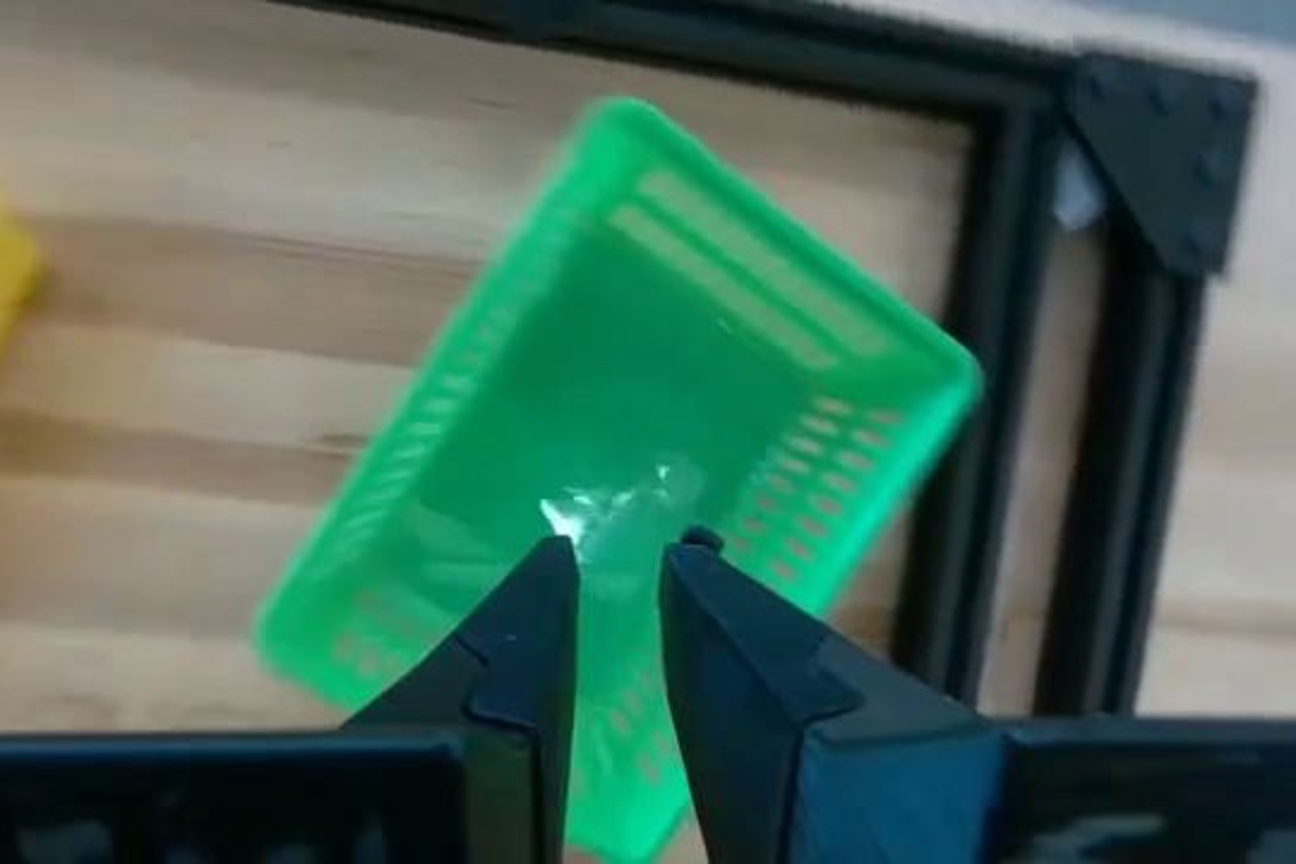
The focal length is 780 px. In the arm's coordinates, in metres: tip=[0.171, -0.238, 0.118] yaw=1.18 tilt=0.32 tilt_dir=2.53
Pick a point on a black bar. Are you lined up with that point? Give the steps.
Black bar: pixel (1150, 303)
Spot straight below the gripper: (559, 474)
Offset right in the picture ≈ 0.179 m
Offset up in the picture ≈ 0.051 m
Picture right, in the arm's axes = (cos(yaw), sin(yaw)) = (cos(1.18), sin(1.18)) = (0.381, 0.925)
Picture up, in the arm's axes = (-sin(yaw), cos(yaw)) = (-0.925, 0.381)
Move = offset right × picture right + offset up × picture up = 0.179 × (0.381, 0.925) + 0.051 × (-0.925, 0.381) = (0.021, 0.185) m
Target = tip + move = (0.171, -0.238) + (0.021, 0.185) = (0.192, -0.053) m
Distance to move = √(0.021² + 0.185²) = 0.186 m
Lined up (within 0.02 m)? 0.186 ≥ 0.02, so no
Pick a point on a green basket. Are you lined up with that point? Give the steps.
Green basket: pixel (682, 380)
Spot straight below the gripper: (559, 474)
Offset right in the picture ≈ 0.037 m
Offset up in the picture ≈ 0.027 m
Picture right, in the arm's axes = (cos(yaw), sin(yaw)) = (cos(1.18), sin(1.18)) = (0.381, 0.925)
Picture up, in the arm's axes = (-sin(yaw), cos(yaw)) = (-0.925, 0.381)
Move = offset right × picture right + offset up × picture up = 0.037 × (0.381, 0.925) + 0.027 × (-0.925, 0.381) = (-0.011, 0.045) m
Target = tip + move = (0.171, -0.238) + (-0.011, 0.045) = (0.160, -0.193) m
Distance to move = √((-0.011)² + 0.045²) = 0.046 m
Lined up (within 0.02 m)? 0.046 ≥ 0.02, so no
